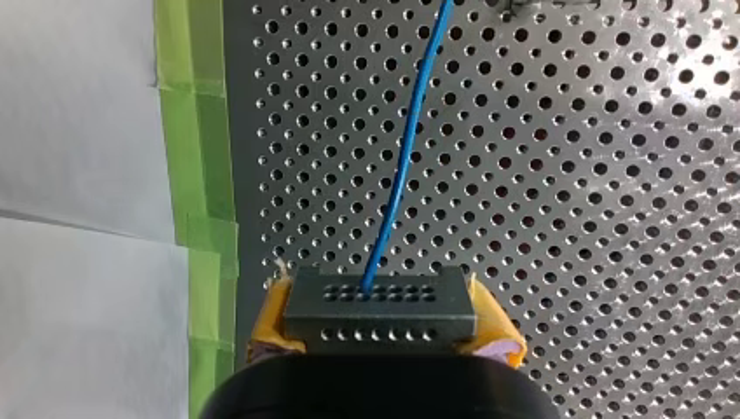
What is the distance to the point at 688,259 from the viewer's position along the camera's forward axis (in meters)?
0.35

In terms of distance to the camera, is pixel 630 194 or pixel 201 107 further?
pixel 201 107

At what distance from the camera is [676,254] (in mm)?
354

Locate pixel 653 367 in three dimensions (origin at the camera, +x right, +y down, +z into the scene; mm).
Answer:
(205, 104, 385)

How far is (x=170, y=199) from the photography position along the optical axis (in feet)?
1.32

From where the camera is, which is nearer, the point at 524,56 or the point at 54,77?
the point at 524,56

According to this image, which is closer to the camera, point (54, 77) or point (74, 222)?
point (54, 77)

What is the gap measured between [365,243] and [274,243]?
0.07m

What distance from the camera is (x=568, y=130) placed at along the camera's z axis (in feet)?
1.11

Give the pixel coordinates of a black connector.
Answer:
[384,294]

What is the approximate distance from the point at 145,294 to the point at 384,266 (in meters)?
0.20

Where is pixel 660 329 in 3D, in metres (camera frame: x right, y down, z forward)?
(0.204, 0.074, 0.373)

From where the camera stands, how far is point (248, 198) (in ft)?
1.28

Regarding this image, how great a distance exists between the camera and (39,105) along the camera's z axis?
0.40 meters

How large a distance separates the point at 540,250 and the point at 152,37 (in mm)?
306

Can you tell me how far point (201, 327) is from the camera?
0.43m

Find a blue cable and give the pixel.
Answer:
(407, 164)

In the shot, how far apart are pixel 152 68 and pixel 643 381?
419 millimetres

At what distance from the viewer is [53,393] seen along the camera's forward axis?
1.664 feet
